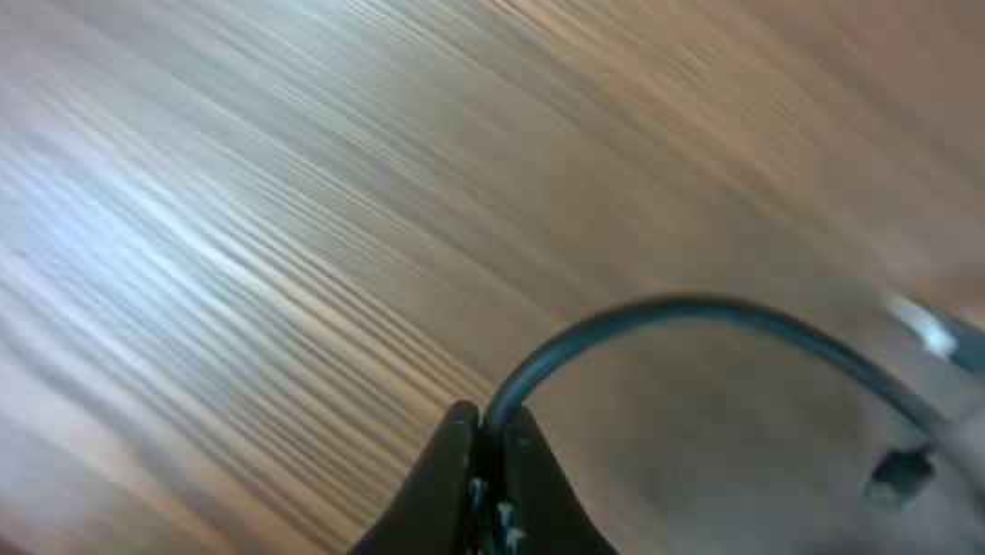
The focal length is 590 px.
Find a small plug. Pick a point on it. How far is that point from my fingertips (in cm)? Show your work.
Where the fingertips would meet: pixel (487, 437), depth ≈ 9.5 cm
Small plug: pixel (900, 479), depth ≈ 24.2 cm
Ahead = object depth − fingertip depth = 24.2 − 9.5 = 14.7 cm
Right of the fingertips ≈ 16.9 cm
Down from the fingertips ≈ 7.0 cm
Total distance = √(ahead² + right² + down²) = √(14.7² + 16.9² + 7.0²) = 23.5 cm
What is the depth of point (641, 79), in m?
0.217
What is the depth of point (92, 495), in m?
0.274
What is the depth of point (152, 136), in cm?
23.6
